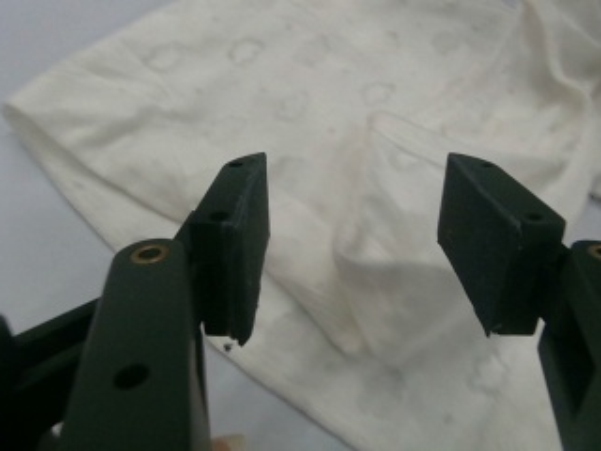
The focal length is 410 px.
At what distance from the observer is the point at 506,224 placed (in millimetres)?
80

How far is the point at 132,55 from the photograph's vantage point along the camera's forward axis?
18.8 centimetres

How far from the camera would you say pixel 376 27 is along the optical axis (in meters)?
0.22

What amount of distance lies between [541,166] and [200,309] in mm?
170

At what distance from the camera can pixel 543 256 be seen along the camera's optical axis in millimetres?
78

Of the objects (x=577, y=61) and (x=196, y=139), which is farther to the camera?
(x=577, y=61)

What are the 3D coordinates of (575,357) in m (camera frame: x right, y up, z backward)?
(0.051, -0.025, -0.072)

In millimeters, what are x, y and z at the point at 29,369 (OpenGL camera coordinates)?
(-44, -24, -69)

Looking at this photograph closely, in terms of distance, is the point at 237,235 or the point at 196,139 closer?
the point at 237,235

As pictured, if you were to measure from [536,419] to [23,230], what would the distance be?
20.3 centimetres

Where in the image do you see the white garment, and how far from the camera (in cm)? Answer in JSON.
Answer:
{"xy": [325, 104], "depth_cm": 20.0}

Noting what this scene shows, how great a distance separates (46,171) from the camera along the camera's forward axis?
17.4 centimetres

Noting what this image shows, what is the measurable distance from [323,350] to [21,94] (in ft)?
0.51

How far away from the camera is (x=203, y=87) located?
0.648 ft

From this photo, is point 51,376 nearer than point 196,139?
Yes

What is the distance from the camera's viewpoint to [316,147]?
187 millimetres

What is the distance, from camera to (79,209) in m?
0.17

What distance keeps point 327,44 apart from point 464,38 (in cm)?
8.3
